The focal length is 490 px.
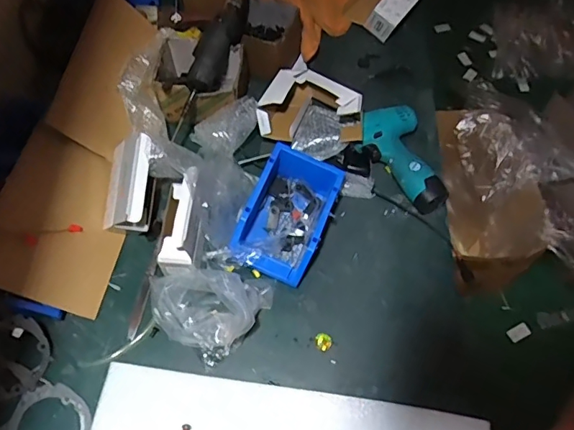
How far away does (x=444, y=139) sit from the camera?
1.379 metres

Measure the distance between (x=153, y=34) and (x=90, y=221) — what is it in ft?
1.100

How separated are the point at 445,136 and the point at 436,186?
26.97 inches

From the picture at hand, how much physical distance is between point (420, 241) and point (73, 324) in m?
0.534

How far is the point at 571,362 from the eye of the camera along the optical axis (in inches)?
52.21

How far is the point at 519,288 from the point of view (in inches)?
56.97

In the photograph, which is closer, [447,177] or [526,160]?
[526,160]

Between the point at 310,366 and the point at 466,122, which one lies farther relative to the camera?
the point at 466,122

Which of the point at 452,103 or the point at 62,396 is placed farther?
the point at 452,103

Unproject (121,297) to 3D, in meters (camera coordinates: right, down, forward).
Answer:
(-0.243, 0.121, 0.716)

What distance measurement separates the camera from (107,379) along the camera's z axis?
65.9 cm

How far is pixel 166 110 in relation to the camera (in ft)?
2.694

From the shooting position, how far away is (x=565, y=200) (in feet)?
4.003

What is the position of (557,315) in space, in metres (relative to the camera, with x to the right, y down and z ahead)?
(0.796, 0.295, 1.433)

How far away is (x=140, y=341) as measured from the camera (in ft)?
2.235

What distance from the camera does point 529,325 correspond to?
1424 millimetres

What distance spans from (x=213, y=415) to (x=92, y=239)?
0.309 meters

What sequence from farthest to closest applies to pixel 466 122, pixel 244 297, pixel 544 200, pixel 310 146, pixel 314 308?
pixel 466 122, pixel 544 200, pixel 310 146, pixel 314 308, pixel 244 297

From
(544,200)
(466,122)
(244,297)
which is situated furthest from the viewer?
(466,122)

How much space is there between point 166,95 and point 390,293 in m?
0.471

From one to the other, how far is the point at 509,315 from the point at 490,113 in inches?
23.40

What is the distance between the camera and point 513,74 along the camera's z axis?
1.775 m

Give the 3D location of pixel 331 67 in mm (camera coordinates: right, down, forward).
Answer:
(84, -280, 923)
